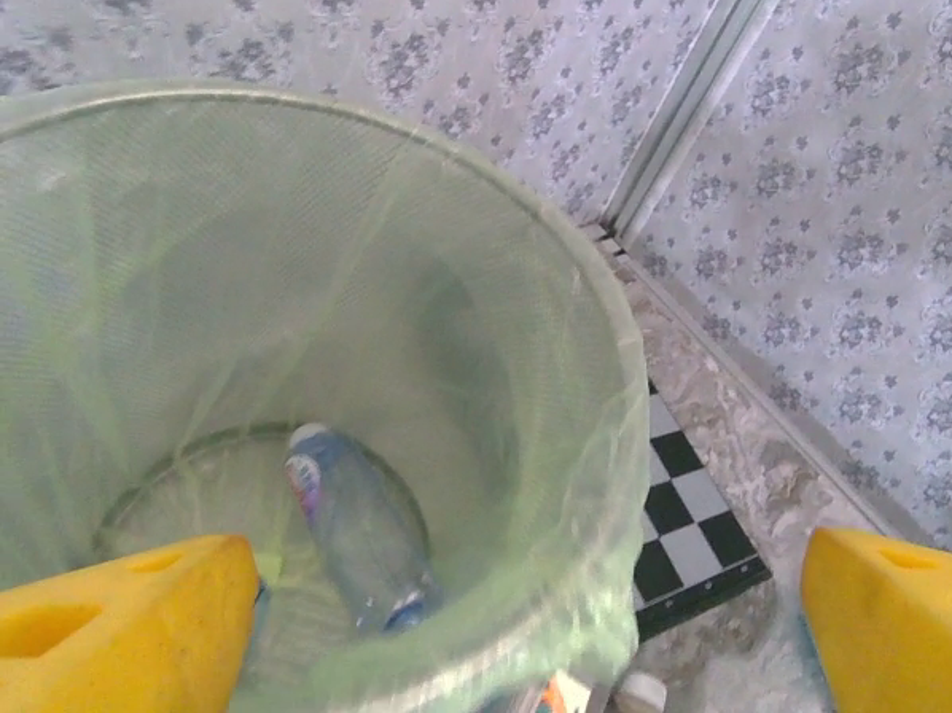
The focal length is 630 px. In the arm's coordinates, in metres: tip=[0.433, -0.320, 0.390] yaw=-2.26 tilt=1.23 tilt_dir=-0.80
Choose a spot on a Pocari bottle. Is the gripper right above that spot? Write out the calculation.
Pocari bottle: at (373, 557)
Spot straight below the gripper: (416, 706)
Gap right in the image ≈ 0.000 m
Gap up in the image ≈ 0.139 m
Image right, in the arm's axes = (cos(yaw), sin(yaw)) = (cos(-2.26), sin(-2.26)) = (-0.636, -0.772)
Image up, in the arm's axes = (-sin(yaw), cos(yaw)) = (0.772, -0.636)
Move = gap right × image right + gap up × image up = 0.000 × (-0.636, -0.772) + 0.139 × (0.772, -0.636) = (0.107, -0.088) m
Target = tip + move = (0.433, -0.320) + (0.107, -0.088) = (0.540, -0.408) m
Distance to move = √(0.107² + (-0.088)²) = 0.139 m
Lined up (within 0.02 m)? 0.139 ≥ 0.02, so no
